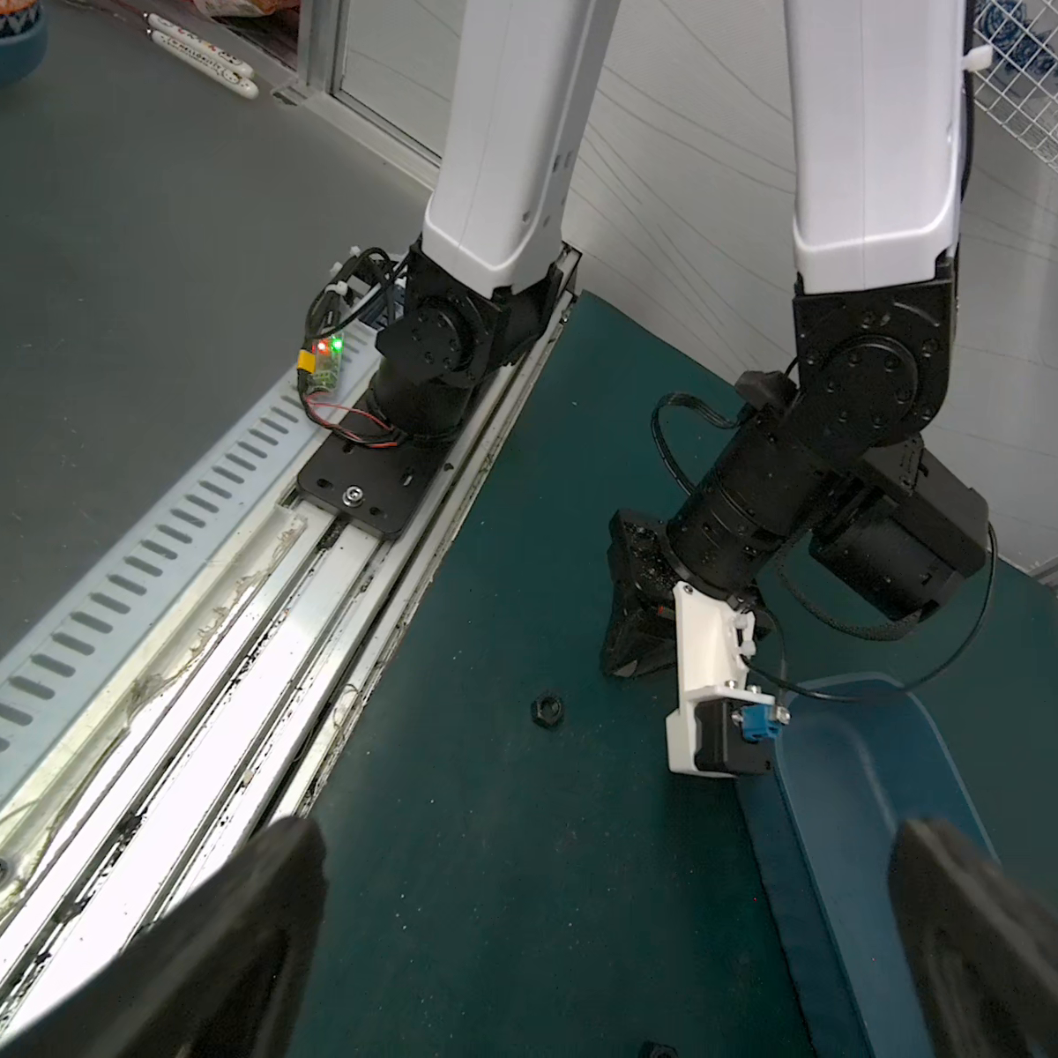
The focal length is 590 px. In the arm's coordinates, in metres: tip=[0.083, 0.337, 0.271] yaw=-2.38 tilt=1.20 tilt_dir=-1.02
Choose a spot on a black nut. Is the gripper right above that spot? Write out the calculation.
Black nut: at (547, 707)
Spot straight below the gripper: (323, 968)
Error right in the image ≈ 0.103 m
Error up in the image ≈ 0.137 m
Image right, in the arm's axes = (cos(yaw), sin(yaw)) = (cos(-2.38), sin(-2.38)) = (-0.724, -0.690)
Image up, in the arm's axes = (-sin(yaw), cos(yaw)) = (0.690, -0.724)
Move = error right * image right + error up * image up = 0.103 * (-0.724, -0.690) + 0.137 * (0.690, -0.724) = (0.020, -0.170) m
Target = tip + move = (0.083, 0.337) + (0.020, -0.170) = (0.103, 0.167) m
Distance to move = sqrt(0.020^2 + (-0.170)^2) = 0.171 m
Lined up (within 0.02 m)? 0.171 >= 0.02, so no
